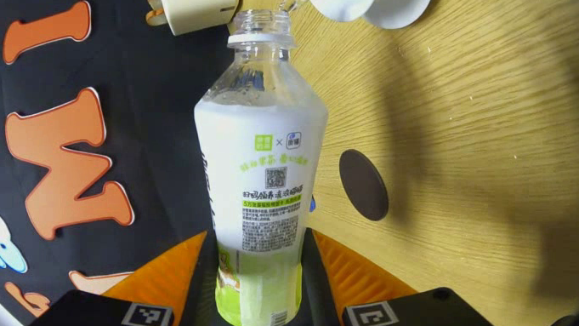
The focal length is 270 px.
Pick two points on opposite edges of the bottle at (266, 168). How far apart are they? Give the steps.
True size ≈ 4.2 cm
Opposite edges: (206, 176), (317, 163)
Size in pixels = √((317 − 206)² + (176 − 163)²) = 112 px
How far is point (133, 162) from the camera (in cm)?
53.8
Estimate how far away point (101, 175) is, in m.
0.514
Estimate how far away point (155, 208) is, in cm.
53.1
